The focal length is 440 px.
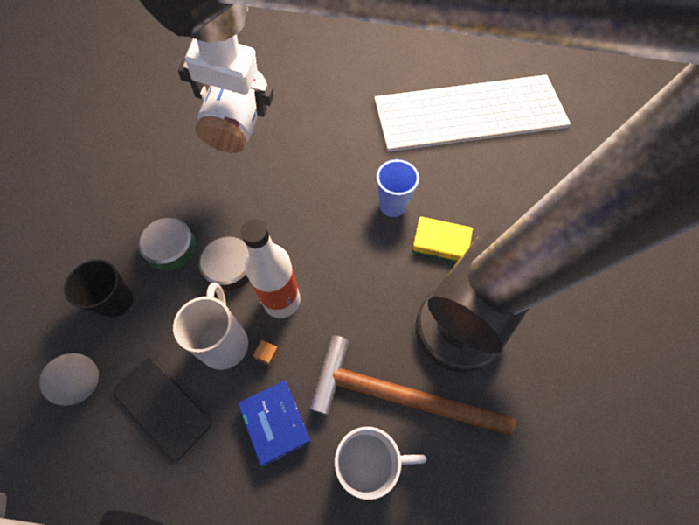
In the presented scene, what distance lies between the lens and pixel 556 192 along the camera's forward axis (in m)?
0.342

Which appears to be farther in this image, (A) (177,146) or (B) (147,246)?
(A) (177,146)

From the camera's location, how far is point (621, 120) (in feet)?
2.871

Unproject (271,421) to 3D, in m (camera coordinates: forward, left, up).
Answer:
(0.611, 0.107, -0.218)

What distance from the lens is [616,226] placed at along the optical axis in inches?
11.47

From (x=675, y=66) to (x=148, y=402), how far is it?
1.193 meters

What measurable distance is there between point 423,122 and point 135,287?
59.3cm

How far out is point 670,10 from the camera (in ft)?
0.610

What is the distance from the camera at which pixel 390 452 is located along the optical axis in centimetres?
61.4

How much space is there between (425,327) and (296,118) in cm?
48.7

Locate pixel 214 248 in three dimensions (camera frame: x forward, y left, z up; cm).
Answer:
(71.6, 21.7, 2.3)

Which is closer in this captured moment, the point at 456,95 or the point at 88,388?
the point at 88,388

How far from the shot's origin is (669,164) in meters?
0.239

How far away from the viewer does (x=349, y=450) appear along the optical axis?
619mm

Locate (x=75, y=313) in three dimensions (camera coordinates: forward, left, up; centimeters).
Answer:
(70.6, 43.5, -8.1)

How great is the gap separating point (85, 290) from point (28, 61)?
0.601 meters

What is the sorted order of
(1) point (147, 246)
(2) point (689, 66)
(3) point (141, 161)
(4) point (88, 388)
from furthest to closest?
(3) point (141, 161), (1) point (147, 246), (4) point (88, 388), (2) point (689, 66)

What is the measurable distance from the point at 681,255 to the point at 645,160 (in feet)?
2.091

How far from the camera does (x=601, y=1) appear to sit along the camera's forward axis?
199mm

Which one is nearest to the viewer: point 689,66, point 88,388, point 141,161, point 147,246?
point 689,66

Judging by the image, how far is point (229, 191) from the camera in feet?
2.638

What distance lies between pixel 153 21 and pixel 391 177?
685 millimetres

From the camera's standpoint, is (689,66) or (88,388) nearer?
(689,66)
